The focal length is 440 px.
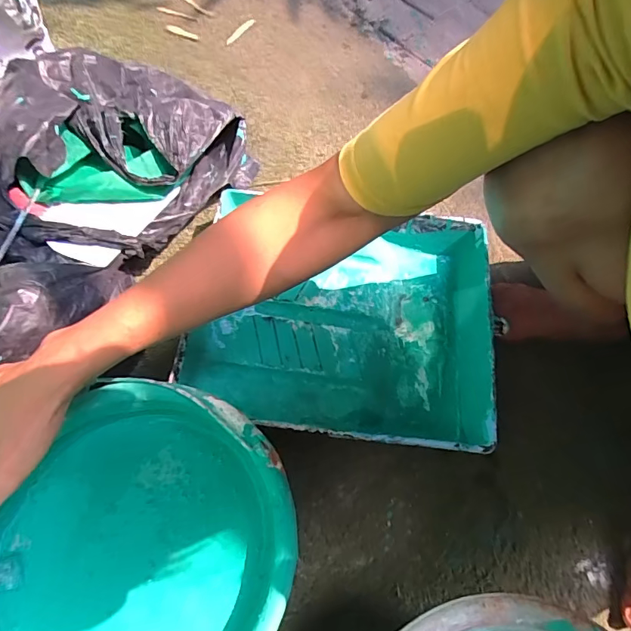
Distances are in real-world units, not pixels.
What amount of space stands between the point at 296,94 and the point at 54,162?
0.406 metres

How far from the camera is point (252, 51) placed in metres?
0.804

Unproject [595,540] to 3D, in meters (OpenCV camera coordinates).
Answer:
(0.306, 0.246, 0.460)

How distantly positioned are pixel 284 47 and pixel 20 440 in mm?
770

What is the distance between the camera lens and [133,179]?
56.3 centimetres

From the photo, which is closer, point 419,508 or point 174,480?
point 174,480

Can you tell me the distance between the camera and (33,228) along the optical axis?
49.6 centimetres

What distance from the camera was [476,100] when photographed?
0.219 m

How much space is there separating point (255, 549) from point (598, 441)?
1.513 ft

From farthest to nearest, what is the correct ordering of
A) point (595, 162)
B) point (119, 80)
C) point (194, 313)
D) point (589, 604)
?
1. point (119, 80)
2. point (589, 604)
3. point (194, 313)
4. point (595, 162)

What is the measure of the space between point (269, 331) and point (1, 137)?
0.375 m

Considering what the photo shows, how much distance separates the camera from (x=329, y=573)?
44.9 centimetres

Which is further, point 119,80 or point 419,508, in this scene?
point 119,80

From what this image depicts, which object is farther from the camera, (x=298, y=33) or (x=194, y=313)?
(x=298, y=33)

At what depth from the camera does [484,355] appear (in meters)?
0.489

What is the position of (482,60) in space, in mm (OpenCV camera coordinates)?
(85, -128, 217)

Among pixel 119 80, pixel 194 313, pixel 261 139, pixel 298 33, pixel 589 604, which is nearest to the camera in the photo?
pixel 194 313

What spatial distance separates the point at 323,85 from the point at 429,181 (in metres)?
0.589

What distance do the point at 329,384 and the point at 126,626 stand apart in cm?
27.8

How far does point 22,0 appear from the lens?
56.1cm

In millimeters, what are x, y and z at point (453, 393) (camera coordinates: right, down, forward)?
(168, 94, 520)

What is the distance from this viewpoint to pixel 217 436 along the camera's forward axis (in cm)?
39.0

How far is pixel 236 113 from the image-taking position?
24.34 inches
